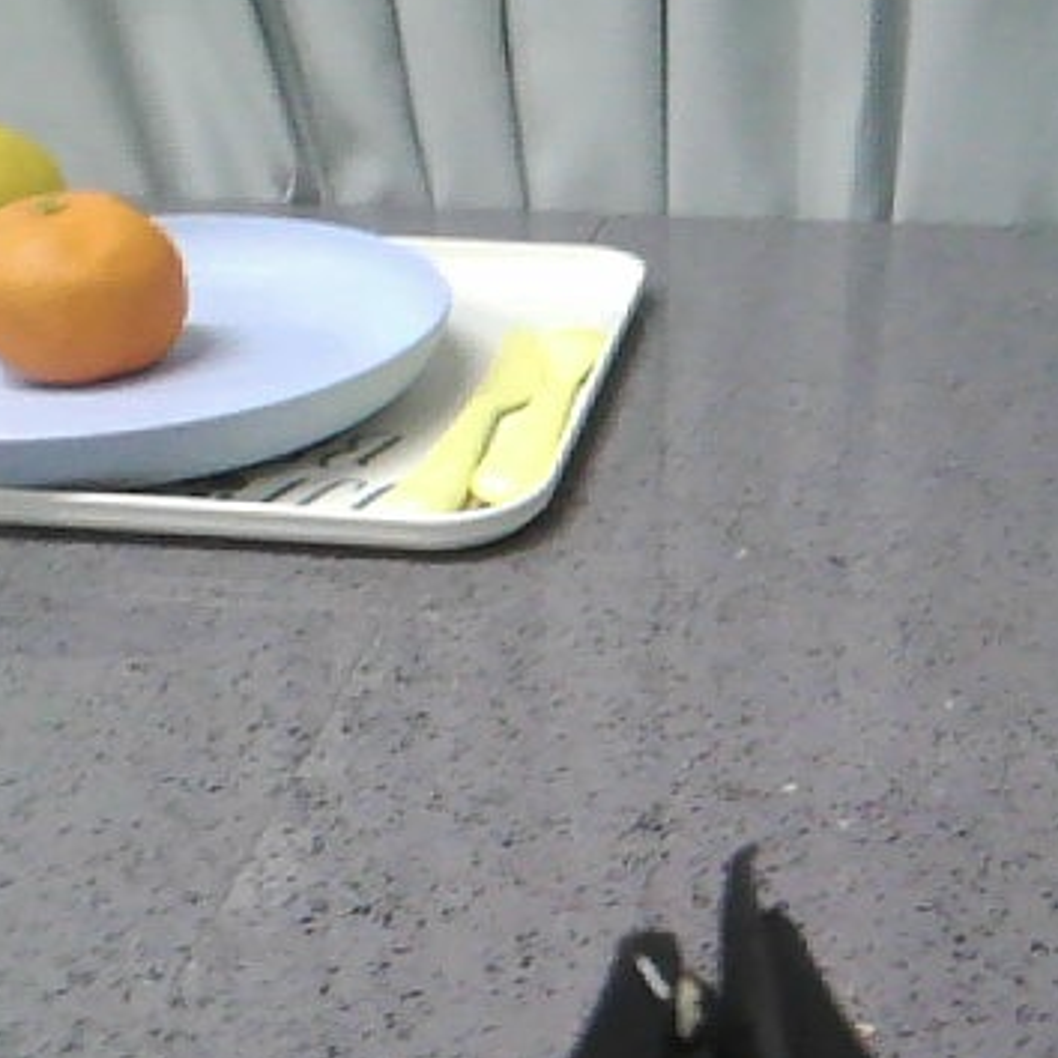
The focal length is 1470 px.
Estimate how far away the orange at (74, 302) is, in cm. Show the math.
True size ≈ 6.5 cm
Edges: (74, 192), (74, 384)
Size in the image = 384 − 192 = 192 px
Distance = focal length × true size / size in the image = 1470 × 6.5 / 192 = 49.8 cm
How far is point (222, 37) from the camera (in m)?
0.706
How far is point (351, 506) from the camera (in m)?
0.448
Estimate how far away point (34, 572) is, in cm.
42.1
